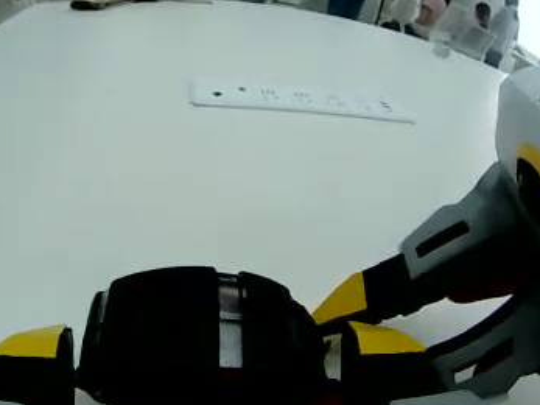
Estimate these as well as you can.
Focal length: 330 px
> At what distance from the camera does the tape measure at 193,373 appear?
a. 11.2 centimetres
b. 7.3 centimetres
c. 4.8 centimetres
b. 7.3 centimetres
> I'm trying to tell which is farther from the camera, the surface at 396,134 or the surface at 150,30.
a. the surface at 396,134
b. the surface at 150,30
b. the surface at 150,30
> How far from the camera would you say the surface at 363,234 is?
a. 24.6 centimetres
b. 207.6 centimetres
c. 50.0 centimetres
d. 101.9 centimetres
a. 24.6 centimetres
